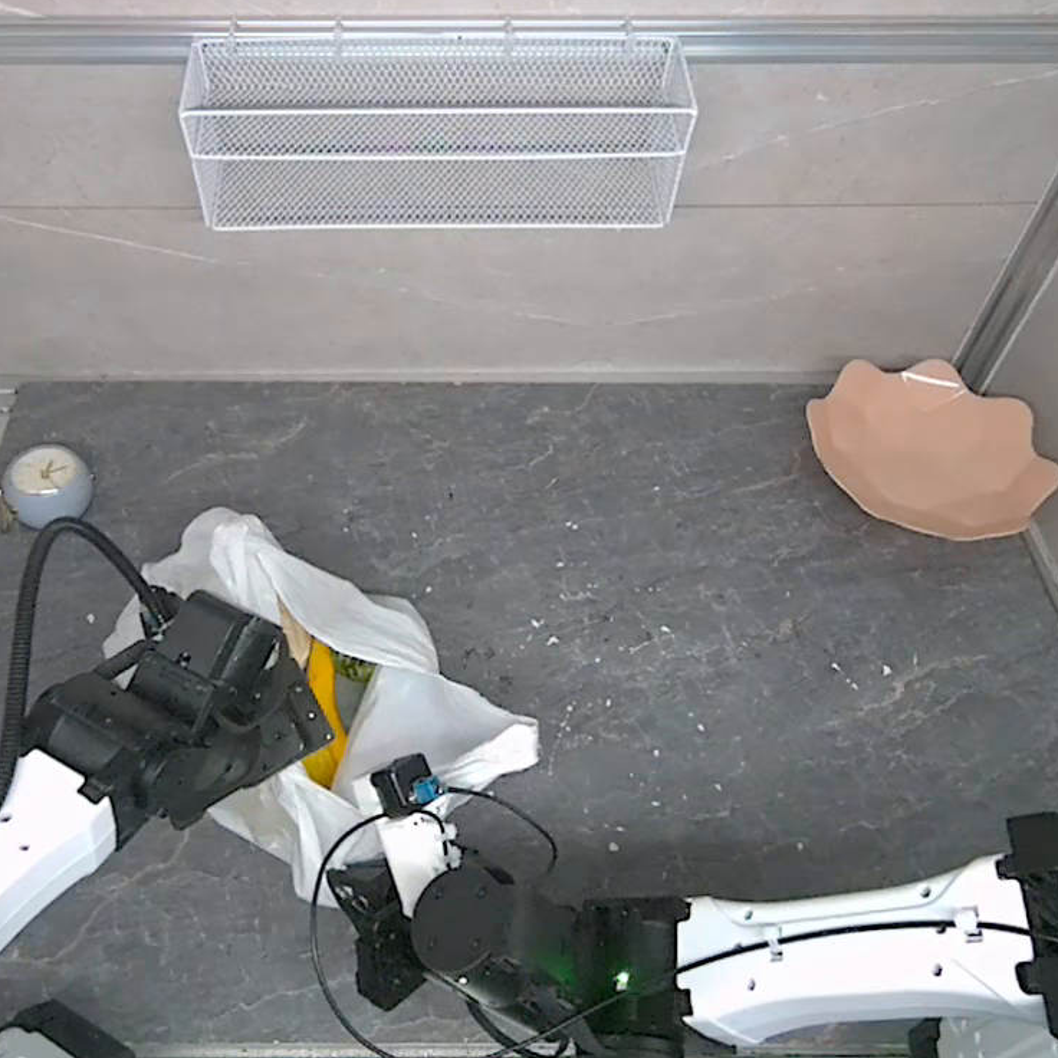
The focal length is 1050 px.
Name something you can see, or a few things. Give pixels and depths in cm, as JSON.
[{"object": "white wire mesh basket", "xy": [611, 145], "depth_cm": 89.6}, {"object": "pink shell-shaped bowl", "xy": [936, 456], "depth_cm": 114.1}]
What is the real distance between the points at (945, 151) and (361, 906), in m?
0.890
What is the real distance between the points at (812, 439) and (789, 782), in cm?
36.8
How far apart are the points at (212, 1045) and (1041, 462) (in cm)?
96.6
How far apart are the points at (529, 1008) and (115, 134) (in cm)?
84.7
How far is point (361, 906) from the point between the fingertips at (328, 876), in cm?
3.5
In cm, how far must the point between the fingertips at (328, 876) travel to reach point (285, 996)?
14.3
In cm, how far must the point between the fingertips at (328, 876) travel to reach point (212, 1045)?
18.2
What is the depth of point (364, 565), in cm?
107.0
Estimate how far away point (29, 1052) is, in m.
0.632
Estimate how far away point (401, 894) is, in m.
0.668
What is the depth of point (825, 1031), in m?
0.799
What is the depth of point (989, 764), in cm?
93.1
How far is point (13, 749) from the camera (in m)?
0.531
